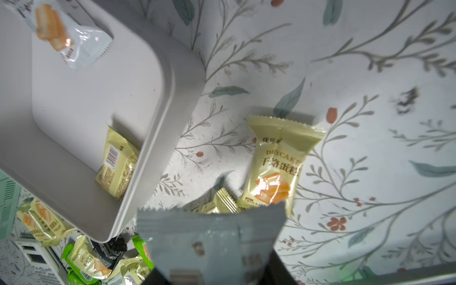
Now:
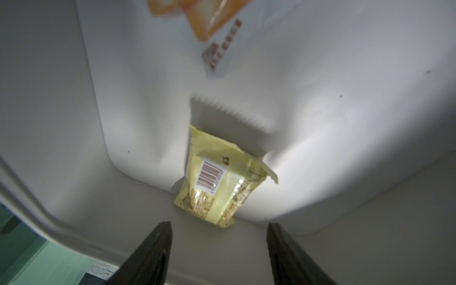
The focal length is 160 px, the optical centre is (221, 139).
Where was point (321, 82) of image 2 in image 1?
[124, 89]
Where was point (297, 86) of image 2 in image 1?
[116, 89]
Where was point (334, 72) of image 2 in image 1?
[127, 86]
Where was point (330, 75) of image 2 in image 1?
[126, 86]
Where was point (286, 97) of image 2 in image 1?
[114, 94]
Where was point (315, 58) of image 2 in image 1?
[119, 78]
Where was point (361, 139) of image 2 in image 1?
[148, 122]
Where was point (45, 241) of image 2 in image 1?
out of view
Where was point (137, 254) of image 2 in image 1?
on the gripper
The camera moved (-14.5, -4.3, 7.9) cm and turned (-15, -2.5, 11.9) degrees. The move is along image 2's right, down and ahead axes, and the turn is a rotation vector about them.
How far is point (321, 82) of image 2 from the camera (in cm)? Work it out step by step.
Match in image 1: (124, 89)
Lens distortion: small
Corrected for the turn = (124, 89) rotated by (15, 2.5, -11.9) degrees = (110, 64)
Shift in x = 110 - 321 = -211 px
Pixels from centre = 110 - 221 = -111 px
Depth = (focal length * move right - pixels from centre * move ahead) / shift = (160 * (-14.5) - (-111) * 7.9) / (-211) = (-2320 - (-876.9)) / (-211) = -1443.1 / (-211) = 6.8 cm
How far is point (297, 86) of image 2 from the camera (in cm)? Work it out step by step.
Match in image 1: (116, 89)
Lens distortion: small
Corrected for the turn = (116, 89) rotated by (15, 2.5, -11.9) degrees = (102, 66)
Shift in x = 102 - 297 = -195 px
Pixels from centre = 102 - 221 = -119 px
Depth = (focal length * move right - pixels from centre * move ahead) / shift = (160 * (-14.5) - (-119) * 7.9) / (-195) = (-2320 - (-940.1)) / (-195) = -1379.9 / (-195) = 7.1 cm
